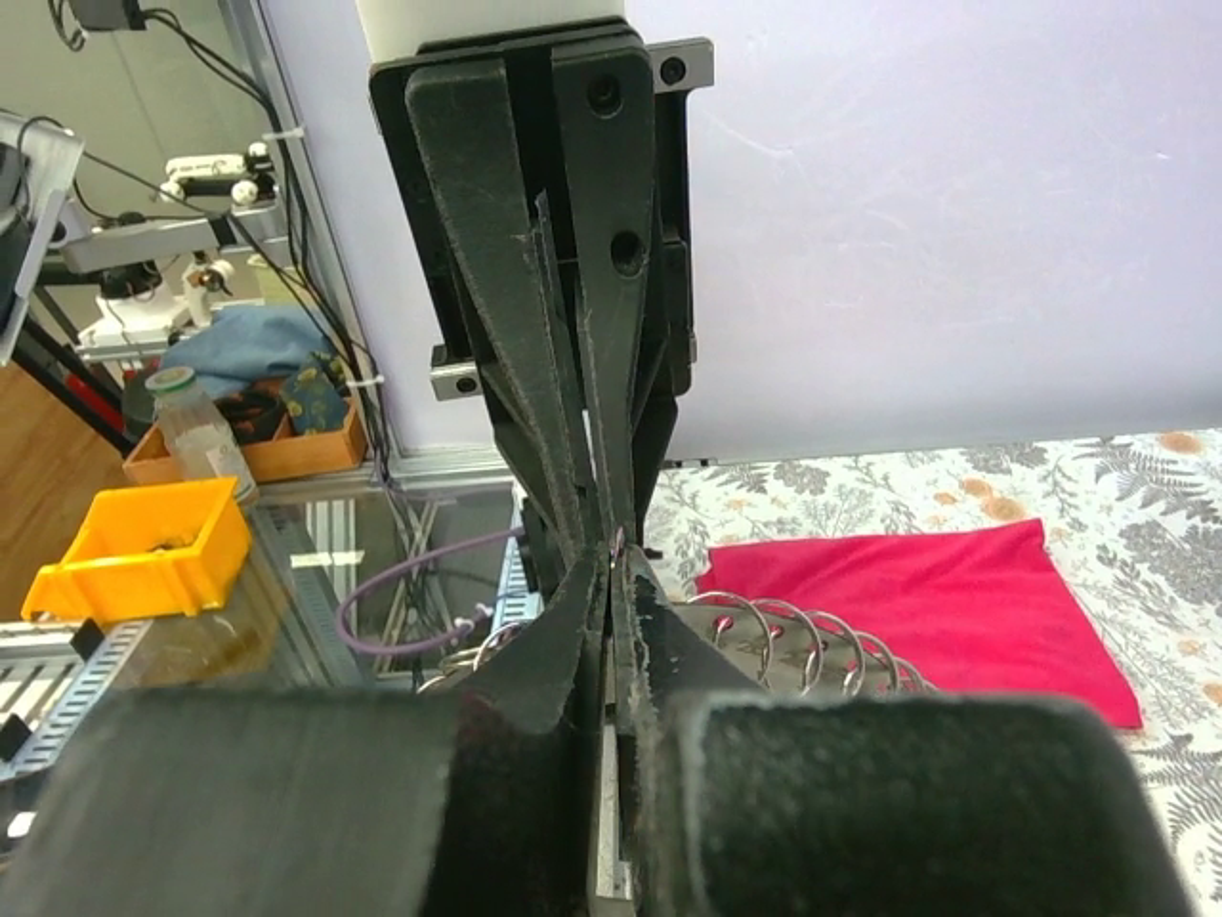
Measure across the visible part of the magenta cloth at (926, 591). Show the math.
Real span ≈ 30.4 cm
Edge pixels: (718, 547), (1093, 627)
Apparent span = √((1093 − 718)² + (627 − 547)²) = 383 px
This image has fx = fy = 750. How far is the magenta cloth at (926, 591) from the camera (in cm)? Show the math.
Distance from the camera = focal length × real span / apparent span = 750 × 30.4 / 383 = 59.5 cm
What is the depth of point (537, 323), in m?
0.164
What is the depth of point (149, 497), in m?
0.753
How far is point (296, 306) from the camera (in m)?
1.039
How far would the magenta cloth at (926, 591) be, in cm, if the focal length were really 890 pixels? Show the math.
Distance from the camera = focal length × real span / apparent span = 890 × 30.4 / 383 = 70.6 cm
